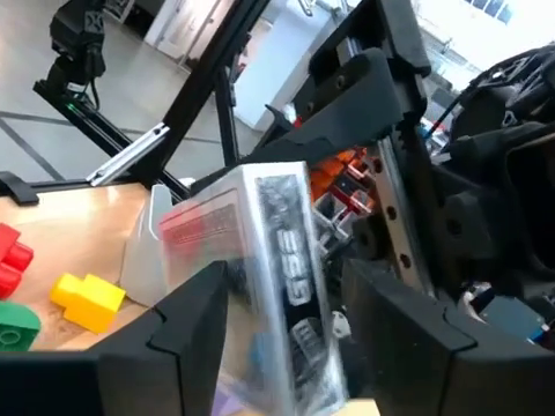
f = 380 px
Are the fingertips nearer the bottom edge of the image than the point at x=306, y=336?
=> No.
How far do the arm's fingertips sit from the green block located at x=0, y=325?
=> About 24.2 centimetres.
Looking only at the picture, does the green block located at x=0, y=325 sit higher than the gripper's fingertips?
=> No.
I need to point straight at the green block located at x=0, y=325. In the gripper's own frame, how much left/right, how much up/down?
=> 18.2 centimetres left, then 10.9 centimetres down.
